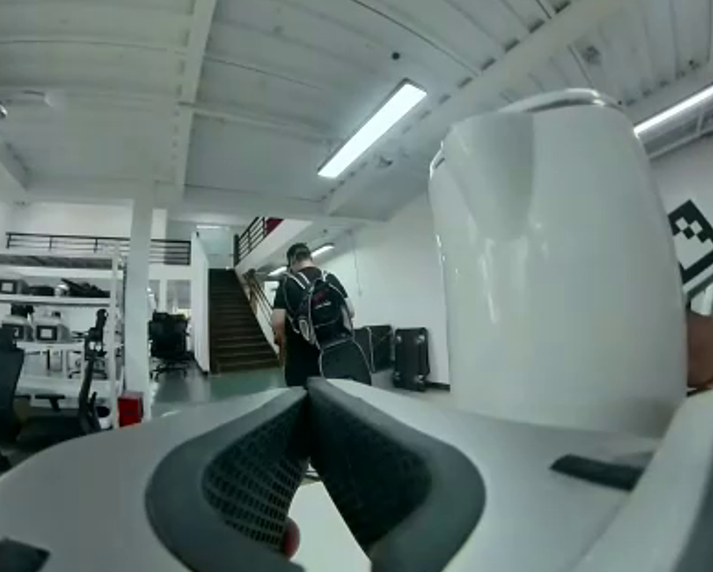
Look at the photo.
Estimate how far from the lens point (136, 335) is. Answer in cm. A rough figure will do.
225 centimeters.
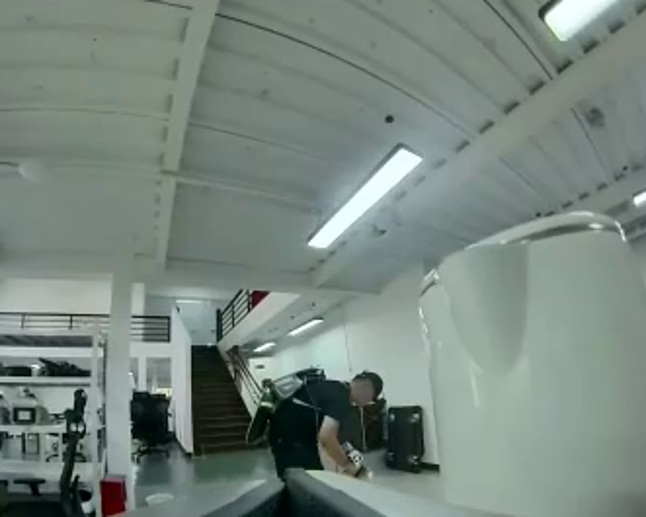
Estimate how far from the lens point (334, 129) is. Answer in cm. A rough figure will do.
199 centimeters.
